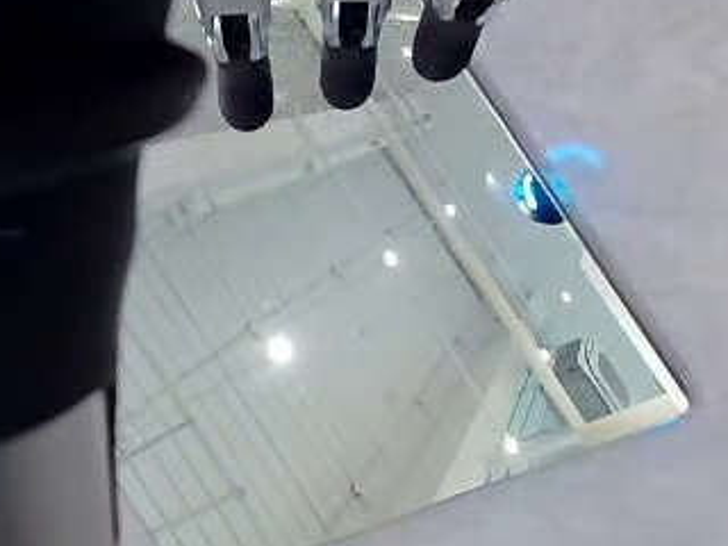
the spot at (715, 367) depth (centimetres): 53.5
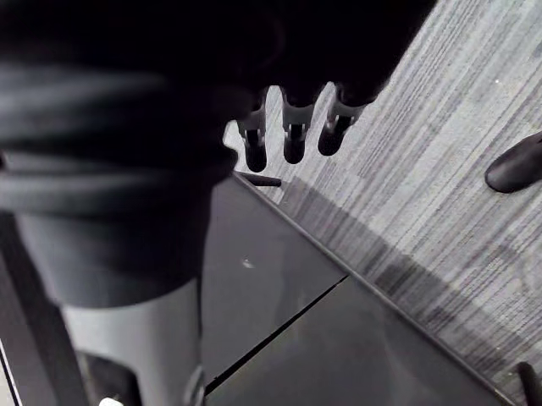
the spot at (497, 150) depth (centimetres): 47.5
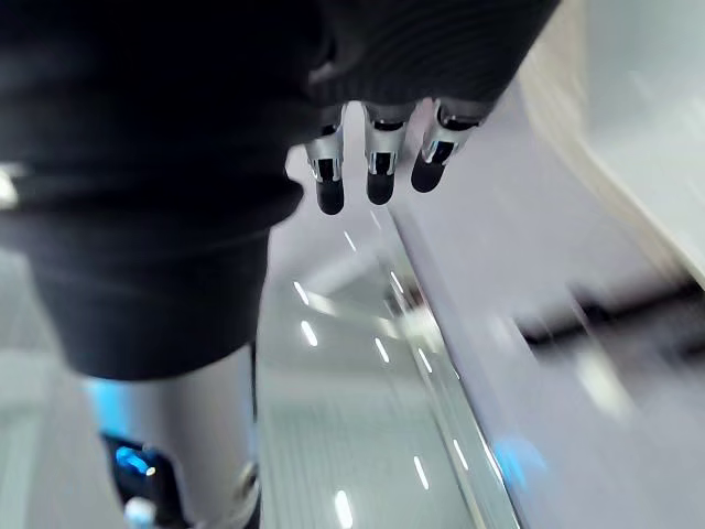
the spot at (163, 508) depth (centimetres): 11.0
